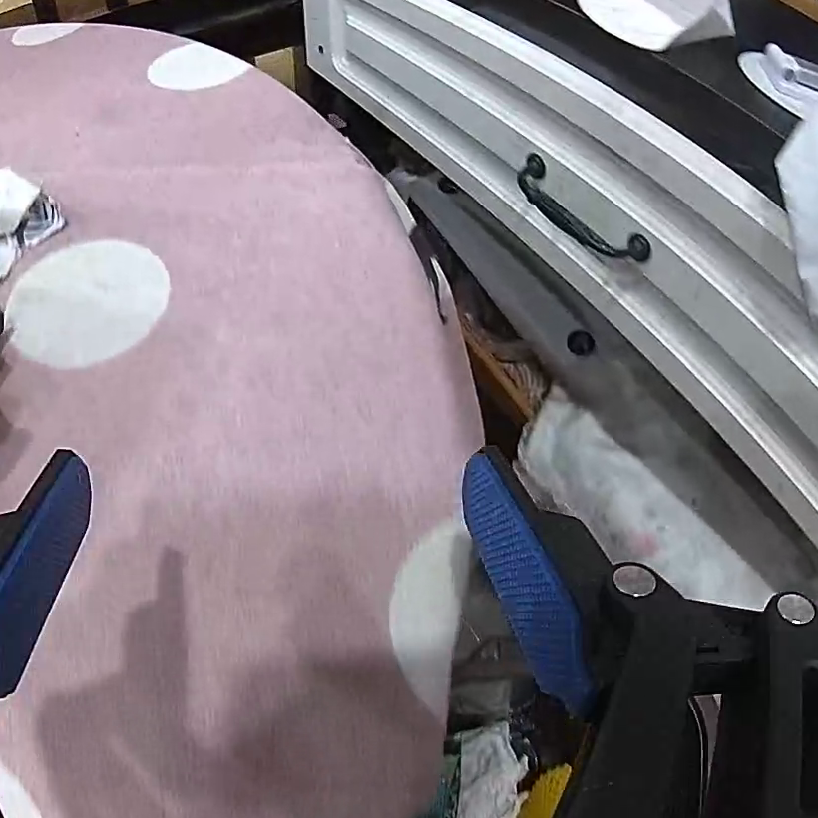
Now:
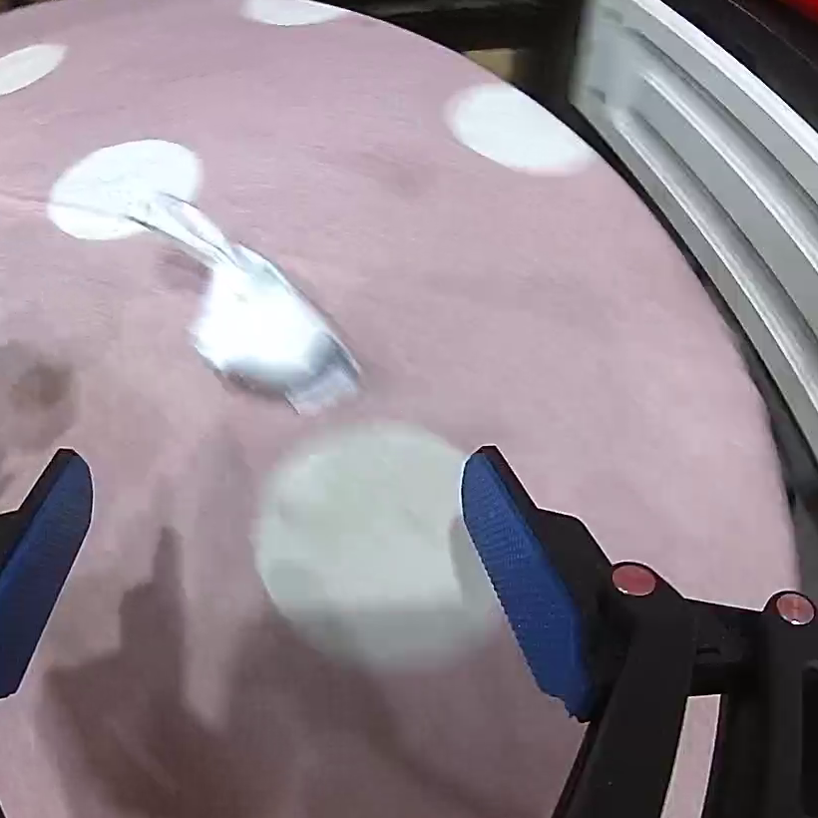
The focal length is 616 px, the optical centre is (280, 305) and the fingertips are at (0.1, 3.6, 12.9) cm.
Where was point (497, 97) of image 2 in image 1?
[185, 51]
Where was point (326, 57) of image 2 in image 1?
[71, 54]
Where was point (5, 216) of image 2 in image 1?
out of view
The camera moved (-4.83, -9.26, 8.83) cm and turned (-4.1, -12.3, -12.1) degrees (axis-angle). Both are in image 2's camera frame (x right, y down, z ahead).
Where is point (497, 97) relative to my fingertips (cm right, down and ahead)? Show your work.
Match in image 1: (185, 51)
Lens distortion: too large to triangulate
Depth: about 28.0 cm
Right of the camera: about 10.8 cm
Down from the camera: about -10.3 cm
Offset = (right, down, depth) - fingertips = (10.8, -10.3, 28.0) - (0.1, 3.6, 12.9) = (10.7, -13.9, 15.1) cm
Between the fingers? no
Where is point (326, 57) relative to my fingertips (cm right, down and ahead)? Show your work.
Match in image 1: (71, 54)
Lens distortion: too large to triangulate
Depth: about 32.0 cm
Right of the camera: about 2.6 cm
Down from the camera: about -13.7 cm
Offset = (right, down, depth) - fingertips = (2.6, -13.7, 32.0) - (0.1, 3.6, 12.9) = (2.5, -17.3, 19.1) cm
Between the fingers? no
